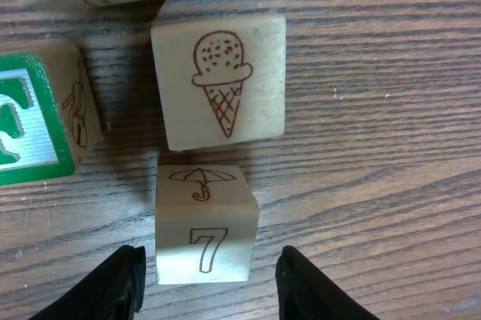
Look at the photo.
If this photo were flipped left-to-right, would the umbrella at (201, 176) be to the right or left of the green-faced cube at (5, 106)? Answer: left
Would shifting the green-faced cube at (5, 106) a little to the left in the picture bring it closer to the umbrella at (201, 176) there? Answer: no
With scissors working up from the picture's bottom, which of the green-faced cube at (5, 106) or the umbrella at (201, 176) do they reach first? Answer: the umbrella
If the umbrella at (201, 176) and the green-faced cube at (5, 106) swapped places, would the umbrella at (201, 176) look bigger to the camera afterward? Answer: yes
